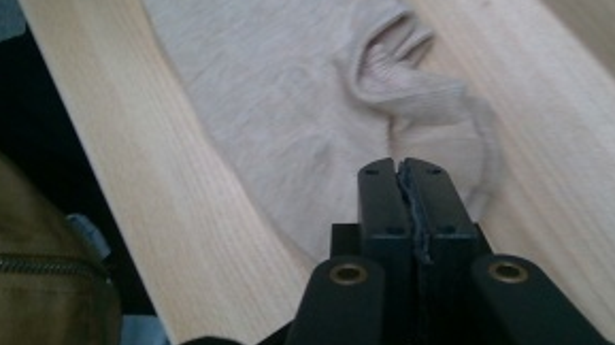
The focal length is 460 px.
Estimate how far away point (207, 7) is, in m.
0.188
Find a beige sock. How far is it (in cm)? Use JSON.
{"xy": [294, 39], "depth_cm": 17.8}
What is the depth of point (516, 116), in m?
0.158
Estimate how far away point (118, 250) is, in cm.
25.8
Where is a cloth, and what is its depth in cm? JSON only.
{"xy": [13, 314], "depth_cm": 19.2}
